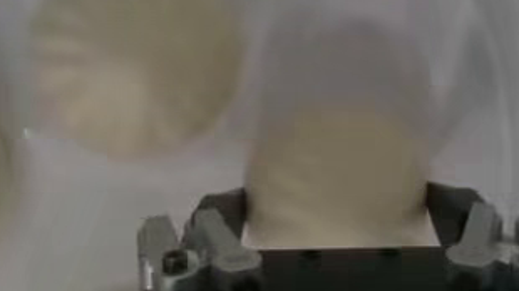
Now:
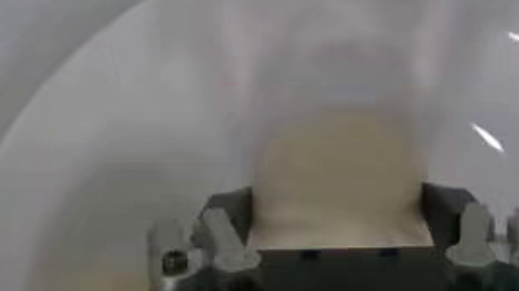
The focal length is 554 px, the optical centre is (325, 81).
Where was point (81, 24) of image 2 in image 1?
out of view
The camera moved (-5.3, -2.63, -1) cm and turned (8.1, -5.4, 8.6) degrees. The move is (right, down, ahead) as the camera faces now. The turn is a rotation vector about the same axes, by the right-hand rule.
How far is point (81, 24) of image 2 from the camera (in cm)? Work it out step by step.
Same point in image 1: out of view, so can't triangulate
Estimated depth ≈ 25.1 cm
